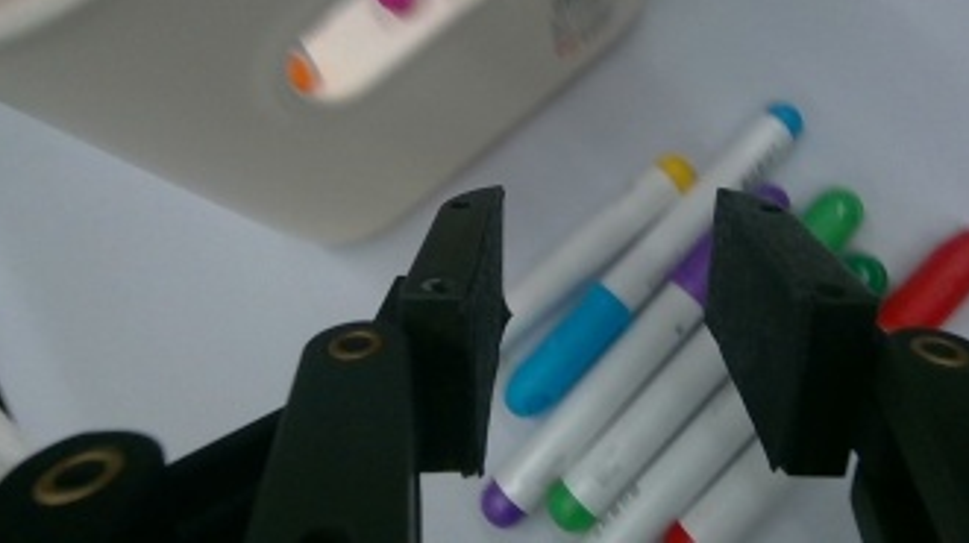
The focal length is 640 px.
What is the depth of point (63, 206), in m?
0.254
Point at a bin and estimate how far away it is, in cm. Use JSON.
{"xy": [215, 89], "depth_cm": 12.5}
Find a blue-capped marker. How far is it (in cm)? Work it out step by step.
Pixel: (615, 315)
Opposite edges: (513, 413), (790, 105)
Span in the image = √((790 − 513)² + (413 − 105)²) = 414 px
Physical span ≈ 13.7 cm
Distance from the camera = focal length × physical span / span in the image = 640 × 13.7 / 414 = 21.2 cm
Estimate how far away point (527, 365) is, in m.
0.199
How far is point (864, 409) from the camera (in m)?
0.070
